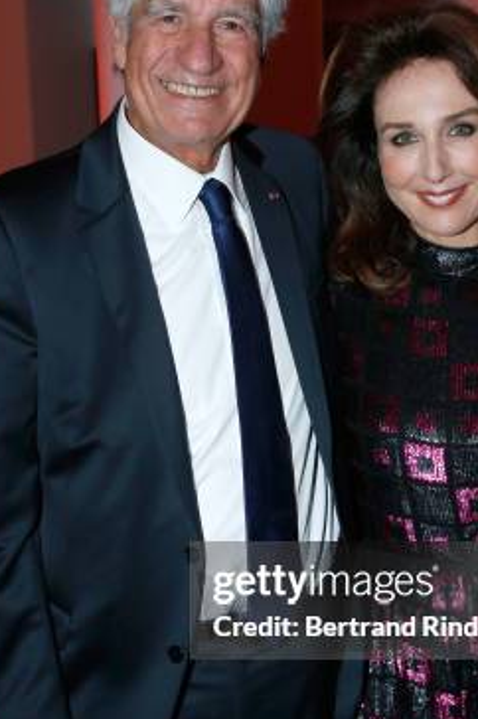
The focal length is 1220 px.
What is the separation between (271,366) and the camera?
5.68 ft

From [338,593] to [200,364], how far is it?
0.42 meters

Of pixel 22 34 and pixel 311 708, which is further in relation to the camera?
pixel 22 34

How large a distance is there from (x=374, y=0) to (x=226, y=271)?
6611mm

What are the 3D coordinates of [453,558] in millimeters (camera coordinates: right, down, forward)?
(307, 285, 1735)

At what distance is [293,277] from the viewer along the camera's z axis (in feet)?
5.95

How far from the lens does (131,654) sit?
1670mm

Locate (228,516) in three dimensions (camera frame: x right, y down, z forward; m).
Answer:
(-0.02, 0.22, 1.69)

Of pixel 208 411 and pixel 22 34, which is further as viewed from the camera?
pixel 22 34

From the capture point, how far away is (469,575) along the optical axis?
1740 millimetres

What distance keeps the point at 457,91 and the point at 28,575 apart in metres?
0.89

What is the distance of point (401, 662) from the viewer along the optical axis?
1766 mm

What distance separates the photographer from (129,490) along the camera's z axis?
1618mm

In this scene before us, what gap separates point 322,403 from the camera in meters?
1.77

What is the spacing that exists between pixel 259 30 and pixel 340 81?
171 millimetres

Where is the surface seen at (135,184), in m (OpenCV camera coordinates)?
(-0.15, -0.24, 1.73)

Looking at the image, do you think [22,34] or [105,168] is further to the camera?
[22,34]

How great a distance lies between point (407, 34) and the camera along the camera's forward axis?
1.74 meters

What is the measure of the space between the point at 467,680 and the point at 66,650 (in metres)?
0.57

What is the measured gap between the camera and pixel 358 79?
182cm

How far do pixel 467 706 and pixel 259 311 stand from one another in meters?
0.64
